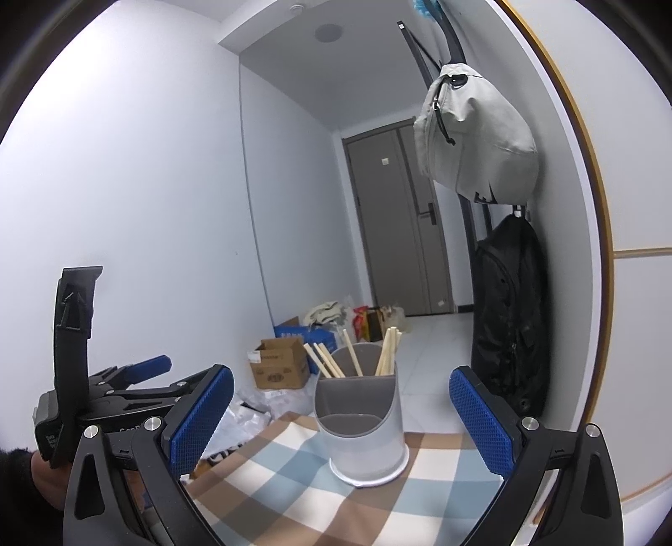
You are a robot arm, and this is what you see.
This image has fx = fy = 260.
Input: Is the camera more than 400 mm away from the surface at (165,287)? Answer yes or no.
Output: Yes
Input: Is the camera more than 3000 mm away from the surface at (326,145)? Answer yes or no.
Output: No
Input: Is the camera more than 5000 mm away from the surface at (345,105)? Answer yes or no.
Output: No
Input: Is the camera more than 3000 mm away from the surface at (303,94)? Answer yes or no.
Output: No
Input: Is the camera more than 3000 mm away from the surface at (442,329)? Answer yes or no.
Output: No
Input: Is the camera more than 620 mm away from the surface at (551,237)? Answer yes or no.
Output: No
